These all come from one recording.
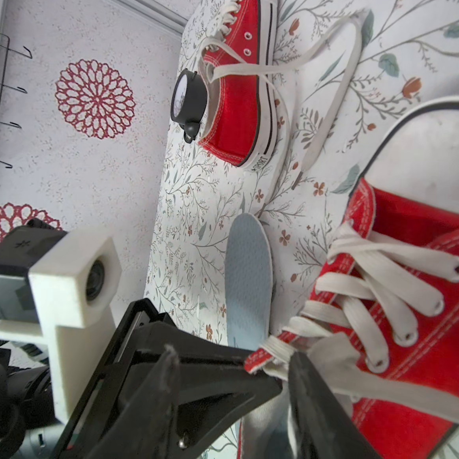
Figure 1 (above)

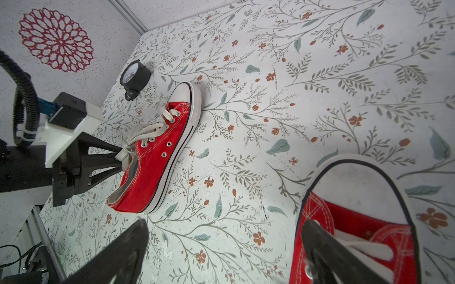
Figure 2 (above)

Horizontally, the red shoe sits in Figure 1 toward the right.
